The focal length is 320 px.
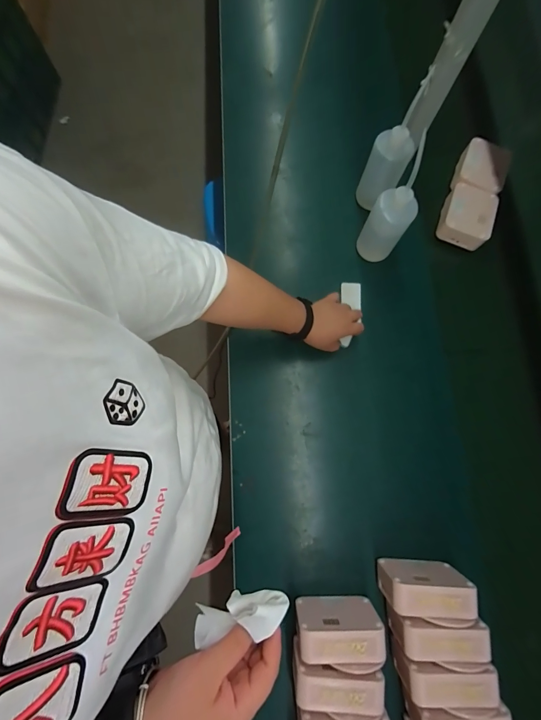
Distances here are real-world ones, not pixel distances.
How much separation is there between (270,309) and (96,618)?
387 mm

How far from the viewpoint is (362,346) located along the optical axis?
725 millimetres

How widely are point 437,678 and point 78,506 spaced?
575 mm

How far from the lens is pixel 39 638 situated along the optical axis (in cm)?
18.6

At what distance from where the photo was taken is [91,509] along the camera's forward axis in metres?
0.196

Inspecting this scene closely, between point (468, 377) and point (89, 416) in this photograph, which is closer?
point (89, 416)

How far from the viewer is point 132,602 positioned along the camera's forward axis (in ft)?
0.785

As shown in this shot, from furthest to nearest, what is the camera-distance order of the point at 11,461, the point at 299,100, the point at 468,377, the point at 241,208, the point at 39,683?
the point at 241,208
the point at 299,100
the point at 468,377
the point at 39,683
the point at 11,461

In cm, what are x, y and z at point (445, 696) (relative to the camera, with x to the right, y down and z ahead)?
(24.7, 47.4, 45.5)

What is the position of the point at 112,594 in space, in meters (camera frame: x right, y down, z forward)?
(-0.106, 0.158, 0.218)

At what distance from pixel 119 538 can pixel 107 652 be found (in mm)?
81

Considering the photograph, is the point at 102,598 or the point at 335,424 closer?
the point at 102,598

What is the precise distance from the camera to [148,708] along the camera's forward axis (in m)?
0.275

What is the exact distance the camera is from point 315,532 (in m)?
0.588

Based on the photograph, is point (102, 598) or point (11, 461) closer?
point (11, 461)

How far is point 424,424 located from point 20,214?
2.358ft

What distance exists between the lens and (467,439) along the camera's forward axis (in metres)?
0.648

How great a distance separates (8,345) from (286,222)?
0.658 m

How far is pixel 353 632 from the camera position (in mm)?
471

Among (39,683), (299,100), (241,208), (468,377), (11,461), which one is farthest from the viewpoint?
(241,208)

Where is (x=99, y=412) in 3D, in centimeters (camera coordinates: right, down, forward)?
(-10.5, 3.2, 19.9)

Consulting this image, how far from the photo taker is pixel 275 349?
2.434ft

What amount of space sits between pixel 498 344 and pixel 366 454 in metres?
0.347
